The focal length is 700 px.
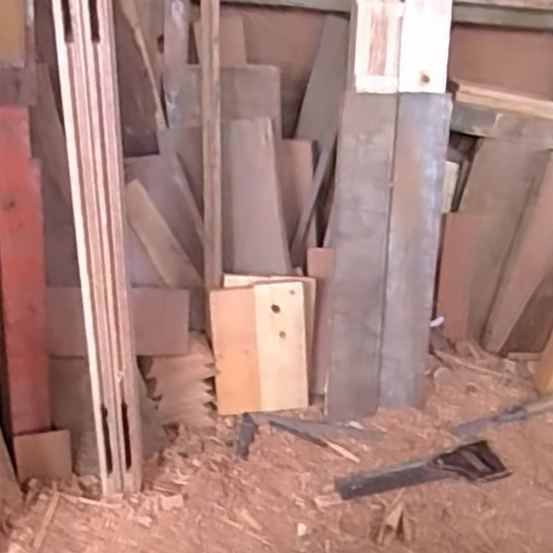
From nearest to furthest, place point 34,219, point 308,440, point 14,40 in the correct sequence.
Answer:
point 14,40 → point 34,219 → point 308,440

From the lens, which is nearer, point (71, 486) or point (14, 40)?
point (14, 40)

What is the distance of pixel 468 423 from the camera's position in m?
1.501

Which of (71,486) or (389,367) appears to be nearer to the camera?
(71,486)

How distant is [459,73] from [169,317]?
2.786 feet

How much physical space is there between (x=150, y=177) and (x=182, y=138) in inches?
4.33

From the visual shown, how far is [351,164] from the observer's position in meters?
1.431

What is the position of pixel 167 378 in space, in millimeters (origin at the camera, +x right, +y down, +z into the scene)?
(-232, 218, 1478)

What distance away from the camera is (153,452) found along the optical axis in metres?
1.449

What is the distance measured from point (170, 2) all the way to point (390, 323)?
81.7 centimetres

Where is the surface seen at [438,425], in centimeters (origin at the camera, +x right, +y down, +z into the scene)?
(34.4, 32.0, 149.0)

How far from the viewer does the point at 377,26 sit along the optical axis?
1.396m

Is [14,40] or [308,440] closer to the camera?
[14,40]

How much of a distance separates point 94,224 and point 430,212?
2.252ft

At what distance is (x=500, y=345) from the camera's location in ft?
5.732

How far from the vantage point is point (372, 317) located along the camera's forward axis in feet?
4.863

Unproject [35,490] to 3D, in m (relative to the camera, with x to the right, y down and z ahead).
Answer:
(-0.464, 0.411, 1.308)

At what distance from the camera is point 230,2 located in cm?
151.0

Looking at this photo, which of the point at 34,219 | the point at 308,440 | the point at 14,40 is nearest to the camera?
the point at 14,40

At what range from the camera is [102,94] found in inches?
41.23

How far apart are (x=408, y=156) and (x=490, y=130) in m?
0.291

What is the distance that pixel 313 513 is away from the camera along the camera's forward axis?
1.319m

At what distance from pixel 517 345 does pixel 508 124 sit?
1.743ft
